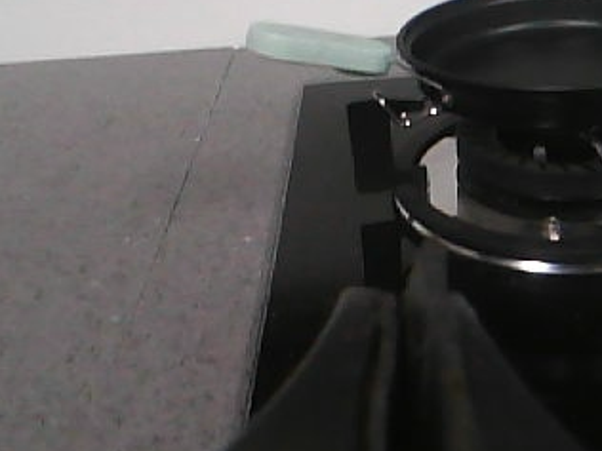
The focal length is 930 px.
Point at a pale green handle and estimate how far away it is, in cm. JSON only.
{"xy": [282, 42], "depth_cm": 38.4}
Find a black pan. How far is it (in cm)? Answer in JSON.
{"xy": [574, 54], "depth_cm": 51.0}
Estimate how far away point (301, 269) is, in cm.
44.0
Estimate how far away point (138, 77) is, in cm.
69.4
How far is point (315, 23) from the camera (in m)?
0.736
